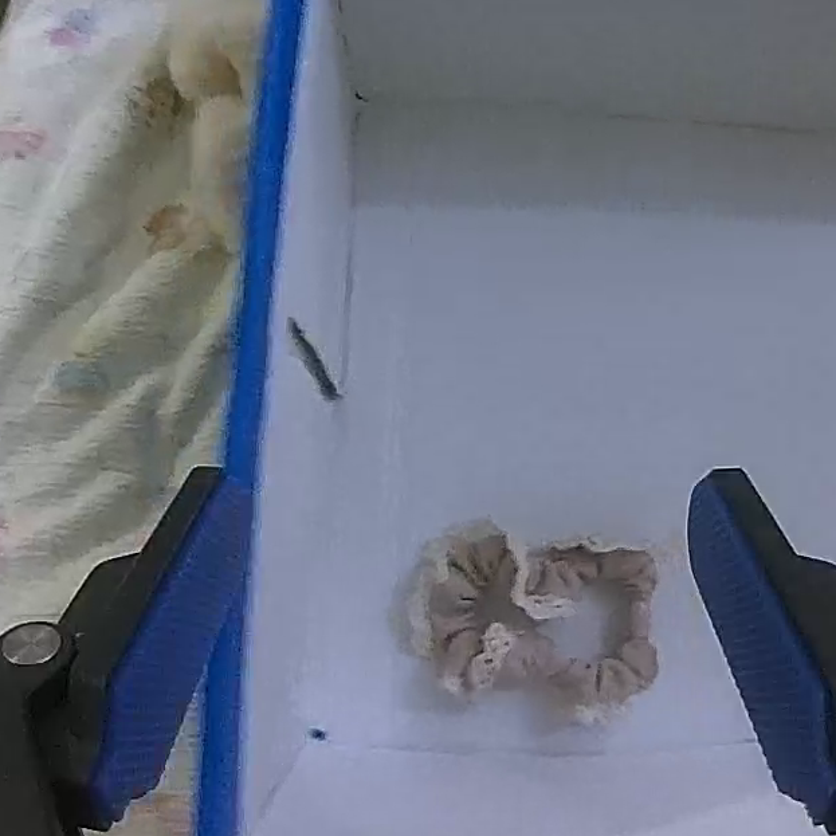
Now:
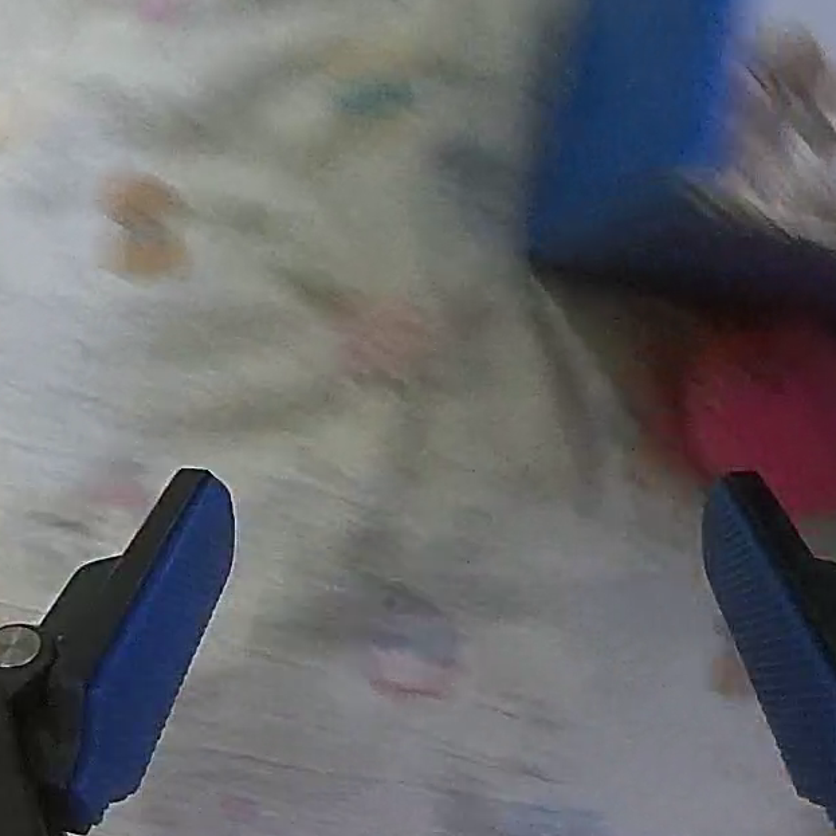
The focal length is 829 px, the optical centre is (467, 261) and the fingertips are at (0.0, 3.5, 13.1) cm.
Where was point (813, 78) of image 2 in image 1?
[501, 567]
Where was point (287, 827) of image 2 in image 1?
out of view
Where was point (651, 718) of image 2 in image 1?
out of view
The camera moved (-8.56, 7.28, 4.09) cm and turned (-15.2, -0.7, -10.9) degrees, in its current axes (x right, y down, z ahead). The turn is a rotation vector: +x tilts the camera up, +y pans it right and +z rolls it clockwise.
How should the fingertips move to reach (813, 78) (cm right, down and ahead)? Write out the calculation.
In image 1: (501, 567)
Lens distortion: too large to triangulate
Depth by eye ~ 19.7 cm
Right of the camera ~ 8.9 cm
Down from the camera ~ -4.7 cm
From the fingertips = (right, down, depth) - fingertips = (8.9, -4.7, 19.7) - (0.0, 3.5, 13.1) = (8.9, -8.2, 6.6) cm
Between the fingers? no
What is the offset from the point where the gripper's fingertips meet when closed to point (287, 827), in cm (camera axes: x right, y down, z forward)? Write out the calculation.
In image 1: out of view, so can't triangulate
Depth by eye ~ 14.2 cm
Right of the camera ~ -3.8 cm
Down from the camera ~ 11.9 cm
From the fingertips = (right, down, depth) - fingertips = (-3.8, 11.9, 14.2) - (0.0, 3.5, 13.1) = (-3.8, 8.4, 1.1) cm
Between the fingers? no
